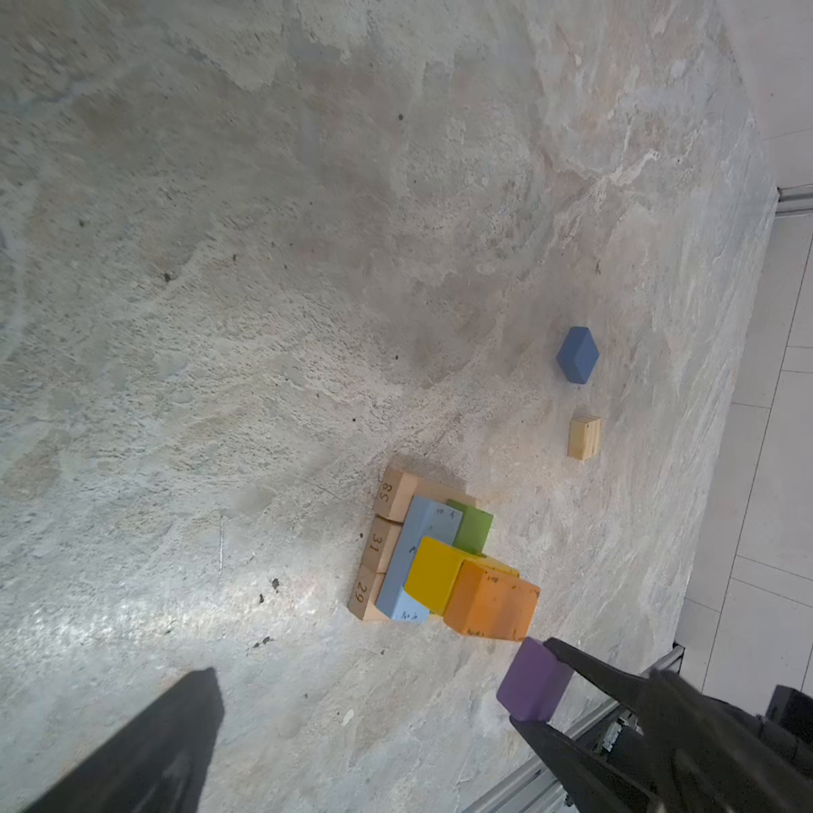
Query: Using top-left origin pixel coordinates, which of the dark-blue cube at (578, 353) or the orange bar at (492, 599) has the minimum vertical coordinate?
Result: The dark-blue cube.
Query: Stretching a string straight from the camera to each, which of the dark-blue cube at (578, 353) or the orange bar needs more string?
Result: The dark-blue cube.
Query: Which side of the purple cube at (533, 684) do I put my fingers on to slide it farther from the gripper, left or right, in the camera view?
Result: Left.
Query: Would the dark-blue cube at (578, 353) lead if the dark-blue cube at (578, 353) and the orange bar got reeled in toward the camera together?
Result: No.
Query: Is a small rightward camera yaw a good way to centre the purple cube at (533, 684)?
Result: Yes.
